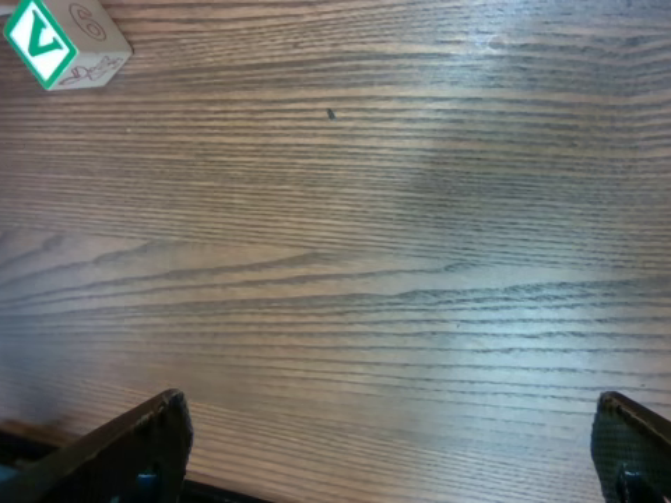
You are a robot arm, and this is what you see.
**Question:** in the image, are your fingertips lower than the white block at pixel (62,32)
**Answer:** yes

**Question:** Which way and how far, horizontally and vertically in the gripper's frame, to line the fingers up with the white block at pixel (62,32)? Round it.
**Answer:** left 14 cm and up 8 cm

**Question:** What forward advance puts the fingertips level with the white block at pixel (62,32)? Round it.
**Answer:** 14 cm

